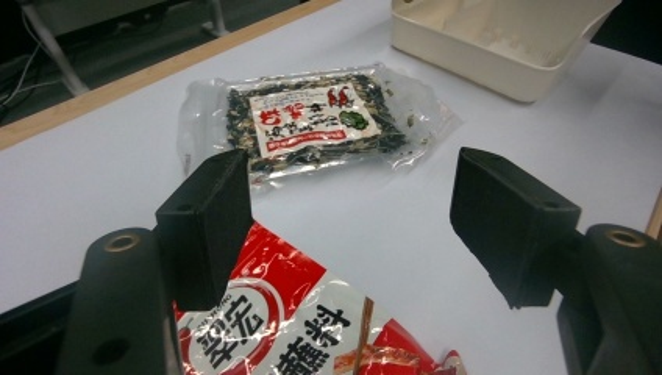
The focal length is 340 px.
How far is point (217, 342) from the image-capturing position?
0.22 metres

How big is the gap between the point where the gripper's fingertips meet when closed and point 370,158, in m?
0.21

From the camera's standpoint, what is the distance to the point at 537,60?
1.530ft

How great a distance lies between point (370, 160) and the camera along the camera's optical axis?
0.34 metres

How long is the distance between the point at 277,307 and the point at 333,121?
192 mm

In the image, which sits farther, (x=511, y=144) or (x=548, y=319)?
(x=511, y=144)

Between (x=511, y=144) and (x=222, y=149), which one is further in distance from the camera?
(x=511, y=144)

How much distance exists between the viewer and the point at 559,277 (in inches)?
2.95

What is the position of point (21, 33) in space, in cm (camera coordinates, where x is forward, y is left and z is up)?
(147.9, 135.8, 67.7)

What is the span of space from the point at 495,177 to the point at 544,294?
0.099 ft

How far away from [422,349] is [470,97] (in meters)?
0.31

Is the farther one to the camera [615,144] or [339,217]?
[615,144]

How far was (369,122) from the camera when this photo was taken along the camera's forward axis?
0.35m

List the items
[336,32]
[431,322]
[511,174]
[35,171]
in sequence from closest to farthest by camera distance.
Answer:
[511,174], [431,322], [35,171], [336,32]

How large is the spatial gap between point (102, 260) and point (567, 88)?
0.52 meters

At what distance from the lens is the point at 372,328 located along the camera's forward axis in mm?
223

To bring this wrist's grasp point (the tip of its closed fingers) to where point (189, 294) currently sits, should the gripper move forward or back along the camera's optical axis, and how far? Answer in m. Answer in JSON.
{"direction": "back", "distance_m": 0.029}

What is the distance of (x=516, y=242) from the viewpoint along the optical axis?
8.0 cm

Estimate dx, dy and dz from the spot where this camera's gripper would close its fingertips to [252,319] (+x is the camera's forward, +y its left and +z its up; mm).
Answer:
(125, 59, -95)

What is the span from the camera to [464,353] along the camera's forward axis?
22.3 centimetres

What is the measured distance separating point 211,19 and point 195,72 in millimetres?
1833

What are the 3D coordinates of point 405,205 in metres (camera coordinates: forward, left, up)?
(0.302, -0.066, -0.015)

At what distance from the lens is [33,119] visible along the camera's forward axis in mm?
394

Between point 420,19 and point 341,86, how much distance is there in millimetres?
171

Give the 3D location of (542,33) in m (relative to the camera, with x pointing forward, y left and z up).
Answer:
(0.452, -0.285, 0.208)

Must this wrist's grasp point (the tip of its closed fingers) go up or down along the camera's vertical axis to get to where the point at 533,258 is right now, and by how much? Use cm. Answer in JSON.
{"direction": "down", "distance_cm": 2.1}

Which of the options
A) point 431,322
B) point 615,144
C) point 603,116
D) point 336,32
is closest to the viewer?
point 431,322
